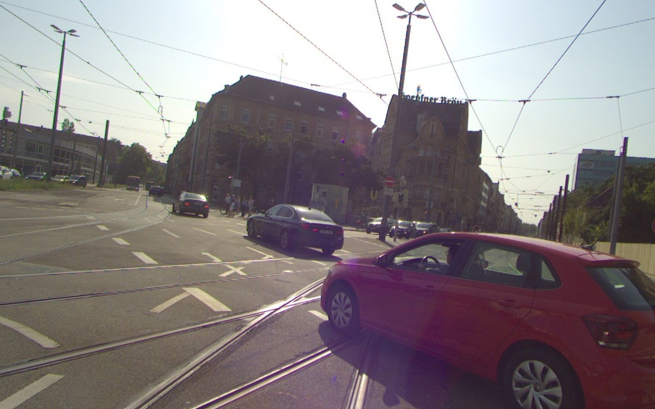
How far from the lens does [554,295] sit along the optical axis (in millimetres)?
3608

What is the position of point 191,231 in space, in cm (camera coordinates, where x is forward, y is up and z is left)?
(1670, -96, 494)

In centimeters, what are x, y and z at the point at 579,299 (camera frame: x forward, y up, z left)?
(347, -71, -195)

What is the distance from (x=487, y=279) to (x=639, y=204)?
64.3m

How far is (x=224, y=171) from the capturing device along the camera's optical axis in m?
66.3

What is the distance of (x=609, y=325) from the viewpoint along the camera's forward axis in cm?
322

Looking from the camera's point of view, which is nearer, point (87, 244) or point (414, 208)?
point (87, 244)

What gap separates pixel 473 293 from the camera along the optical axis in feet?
13.6

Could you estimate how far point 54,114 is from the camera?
43118mm

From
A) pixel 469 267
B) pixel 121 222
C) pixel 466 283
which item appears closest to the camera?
pixel 466 283

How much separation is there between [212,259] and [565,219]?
51.5 meters

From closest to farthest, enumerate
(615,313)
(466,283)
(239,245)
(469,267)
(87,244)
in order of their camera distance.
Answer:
(615,313), (466,283), (469,267), (87,244), (239,245)

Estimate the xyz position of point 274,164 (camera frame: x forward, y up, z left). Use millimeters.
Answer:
(69163, 5835, 7871)

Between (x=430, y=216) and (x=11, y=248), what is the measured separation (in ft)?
238

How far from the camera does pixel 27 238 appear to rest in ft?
33.0

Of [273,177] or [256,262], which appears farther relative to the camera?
[273,177]

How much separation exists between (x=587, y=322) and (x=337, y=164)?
192ft

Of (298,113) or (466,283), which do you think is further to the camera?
(298,113)

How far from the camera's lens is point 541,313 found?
11.7 ft

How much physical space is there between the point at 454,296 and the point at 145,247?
28.3 feet

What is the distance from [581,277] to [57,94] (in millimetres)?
49167

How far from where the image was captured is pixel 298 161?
231ft

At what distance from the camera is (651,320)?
3.12 meters
